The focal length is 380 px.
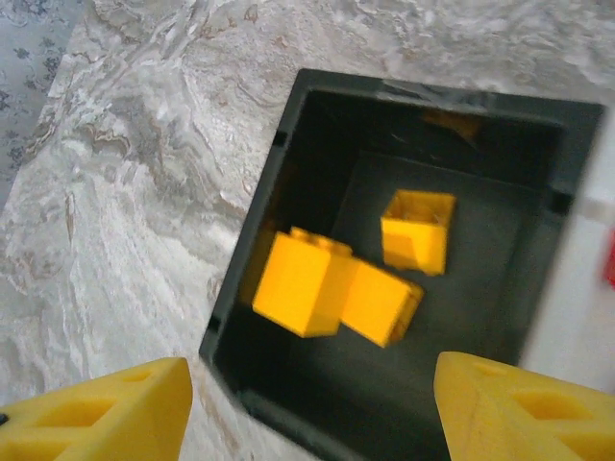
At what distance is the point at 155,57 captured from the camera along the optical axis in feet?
1.106

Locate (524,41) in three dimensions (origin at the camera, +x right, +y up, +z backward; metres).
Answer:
(0.119, 0.105, -0.206)

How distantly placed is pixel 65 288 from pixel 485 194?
355 mm

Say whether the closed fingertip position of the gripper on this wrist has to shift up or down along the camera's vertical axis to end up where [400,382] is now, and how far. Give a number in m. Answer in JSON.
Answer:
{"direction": "down", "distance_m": 0.048}

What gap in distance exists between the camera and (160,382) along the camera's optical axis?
7.8cm

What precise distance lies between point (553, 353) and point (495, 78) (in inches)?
6.25

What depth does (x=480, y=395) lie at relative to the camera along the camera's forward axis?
70 millimetres

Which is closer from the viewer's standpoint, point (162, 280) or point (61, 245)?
point (162, 280)

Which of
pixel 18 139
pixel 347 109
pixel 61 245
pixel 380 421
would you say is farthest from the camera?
pixel 18 139

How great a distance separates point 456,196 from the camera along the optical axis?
0.676ft

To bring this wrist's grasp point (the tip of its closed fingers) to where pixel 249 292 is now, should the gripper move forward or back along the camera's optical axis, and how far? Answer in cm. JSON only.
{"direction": "forward", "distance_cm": 8.3}

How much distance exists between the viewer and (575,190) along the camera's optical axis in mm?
119

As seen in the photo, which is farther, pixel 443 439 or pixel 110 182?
pixel 110 182

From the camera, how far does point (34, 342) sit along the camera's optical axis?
0.349 metres

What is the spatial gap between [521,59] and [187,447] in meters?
0.323

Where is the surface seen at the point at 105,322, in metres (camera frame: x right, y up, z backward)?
(-0.171, -0.077, -0.313)

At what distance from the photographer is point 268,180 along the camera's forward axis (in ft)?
0.556

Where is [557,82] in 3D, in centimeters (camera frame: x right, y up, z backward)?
(13.1, 7.9, -19.6)

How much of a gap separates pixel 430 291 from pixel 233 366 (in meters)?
0.111

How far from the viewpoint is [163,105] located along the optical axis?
12.67 inches

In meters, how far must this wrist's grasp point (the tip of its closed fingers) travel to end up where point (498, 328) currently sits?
0.070

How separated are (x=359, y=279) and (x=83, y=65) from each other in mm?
378

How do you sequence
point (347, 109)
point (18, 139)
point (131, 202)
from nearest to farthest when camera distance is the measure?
point (347, 109) < point (131, 202) < point (18, 139)

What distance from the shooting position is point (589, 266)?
0.115 m

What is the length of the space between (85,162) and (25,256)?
0.118m

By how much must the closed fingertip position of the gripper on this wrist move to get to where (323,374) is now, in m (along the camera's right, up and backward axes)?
(0.008, -0.050, -0.131)

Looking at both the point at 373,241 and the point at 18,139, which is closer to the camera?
the point at 373,241
